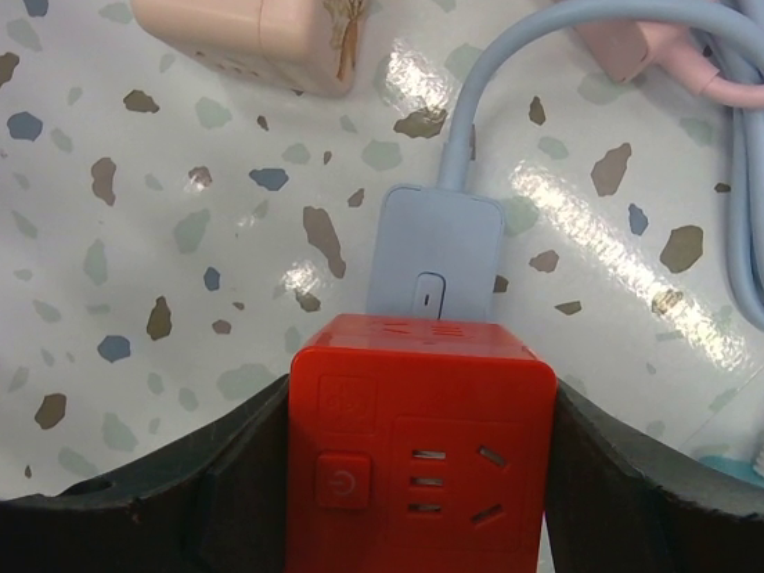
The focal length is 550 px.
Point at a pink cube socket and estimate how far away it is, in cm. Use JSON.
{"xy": [276, 32], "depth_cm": 15.6}
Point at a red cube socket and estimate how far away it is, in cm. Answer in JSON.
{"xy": [422, 417], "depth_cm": 11.8}
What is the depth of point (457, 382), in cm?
11.8
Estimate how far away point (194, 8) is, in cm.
15.6
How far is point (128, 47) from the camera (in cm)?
21.7
